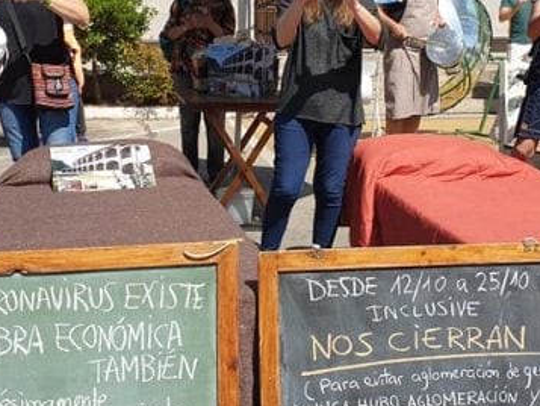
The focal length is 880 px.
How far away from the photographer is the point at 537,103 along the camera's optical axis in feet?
15.5

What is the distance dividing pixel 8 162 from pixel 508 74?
4377 millimetres

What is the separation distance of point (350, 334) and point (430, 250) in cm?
35

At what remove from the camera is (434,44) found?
233 inches

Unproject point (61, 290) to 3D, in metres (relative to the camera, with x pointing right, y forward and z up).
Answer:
(-0.58, 2.48, -0.24)

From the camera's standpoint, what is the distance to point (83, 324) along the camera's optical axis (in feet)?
8.19

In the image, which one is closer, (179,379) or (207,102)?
(179,379)

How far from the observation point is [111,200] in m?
4.05

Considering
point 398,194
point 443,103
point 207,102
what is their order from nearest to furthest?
point 398,194
point 207,102
point 443,103

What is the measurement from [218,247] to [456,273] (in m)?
0.74

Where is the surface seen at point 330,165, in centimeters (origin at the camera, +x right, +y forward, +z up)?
(29, 417, 18)

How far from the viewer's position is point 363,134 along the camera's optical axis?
8.68m

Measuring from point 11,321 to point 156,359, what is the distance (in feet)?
1.37

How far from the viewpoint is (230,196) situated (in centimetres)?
559

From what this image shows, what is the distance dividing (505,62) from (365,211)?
12.9ft

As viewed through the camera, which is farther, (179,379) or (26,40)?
(26,40)

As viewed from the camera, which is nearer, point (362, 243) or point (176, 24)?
point (362, 243)

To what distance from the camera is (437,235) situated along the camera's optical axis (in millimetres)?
3390

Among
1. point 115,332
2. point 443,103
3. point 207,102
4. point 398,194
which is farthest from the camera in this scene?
point 443,103

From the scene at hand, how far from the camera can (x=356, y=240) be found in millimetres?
4329

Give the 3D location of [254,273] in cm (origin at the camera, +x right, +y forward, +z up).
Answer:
(-5, 303, -24)

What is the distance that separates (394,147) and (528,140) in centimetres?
91

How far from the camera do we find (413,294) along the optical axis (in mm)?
2689
